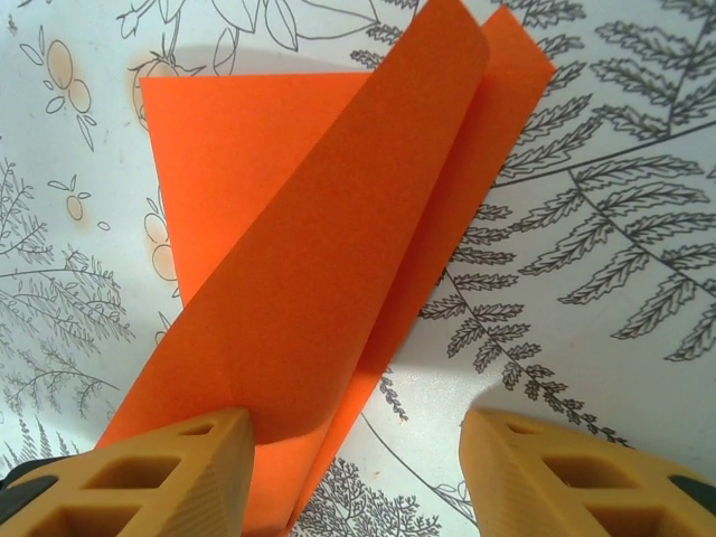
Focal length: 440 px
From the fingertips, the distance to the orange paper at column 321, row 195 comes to 5.0 cm.
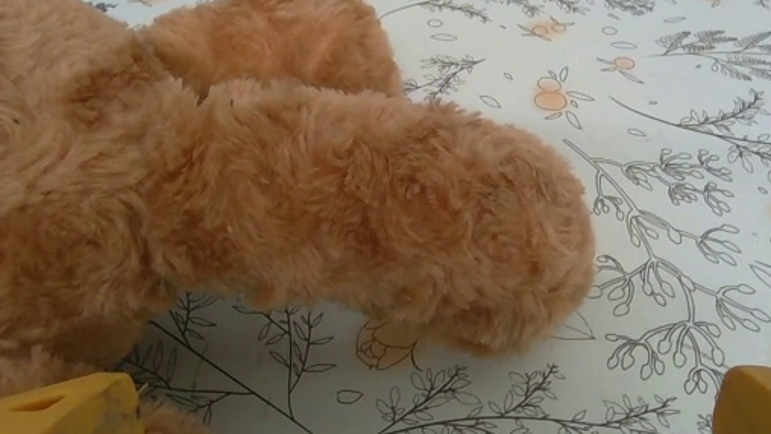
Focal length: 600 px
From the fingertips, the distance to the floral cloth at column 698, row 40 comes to 23.8 cm.
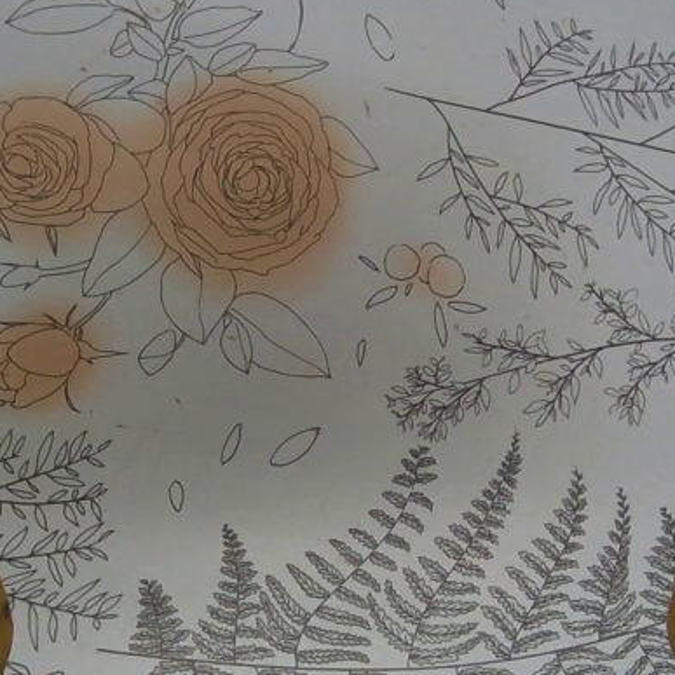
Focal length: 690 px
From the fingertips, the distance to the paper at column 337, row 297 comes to 7.1 cm.
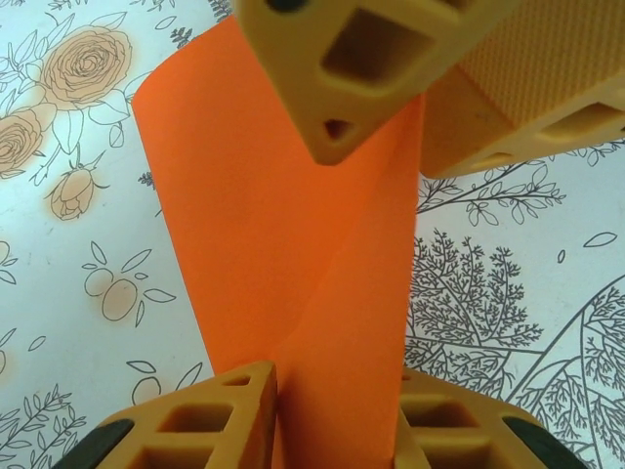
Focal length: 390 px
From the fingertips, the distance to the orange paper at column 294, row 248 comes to 3.4 cm.
